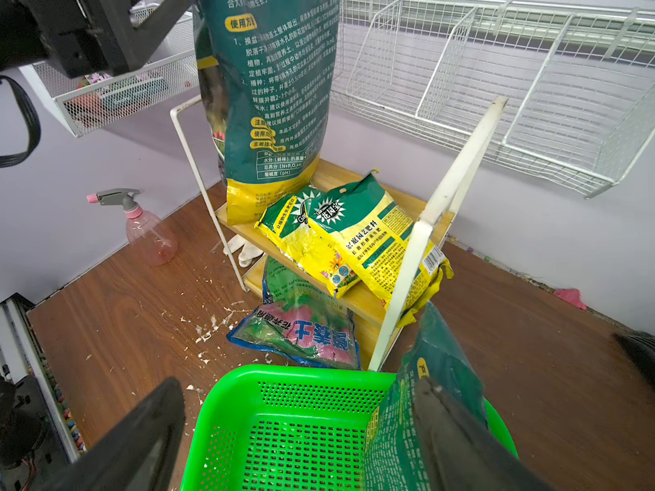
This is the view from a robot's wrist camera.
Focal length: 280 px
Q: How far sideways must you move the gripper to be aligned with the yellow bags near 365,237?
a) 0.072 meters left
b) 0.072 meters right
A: b) 0.072 meters right
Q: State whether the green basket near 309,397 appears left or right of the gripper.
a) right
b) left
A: a) right
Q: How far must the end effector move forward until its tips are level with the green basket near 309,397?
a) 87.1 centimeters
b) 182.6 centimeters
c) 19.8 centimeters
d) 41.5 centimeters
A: c) 19.8 centimeters
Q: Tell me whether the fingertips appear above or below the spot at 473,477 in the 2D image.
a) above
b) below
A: a) above
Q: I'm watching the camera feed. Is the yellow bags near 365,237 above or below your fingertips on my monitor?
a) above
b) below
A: a) above
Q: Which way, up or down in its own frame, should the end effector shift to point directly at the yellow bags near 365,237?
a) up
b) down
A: b) down
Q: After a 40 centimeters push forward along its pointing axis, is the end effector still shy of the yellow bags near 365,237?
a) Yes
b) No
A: b) No
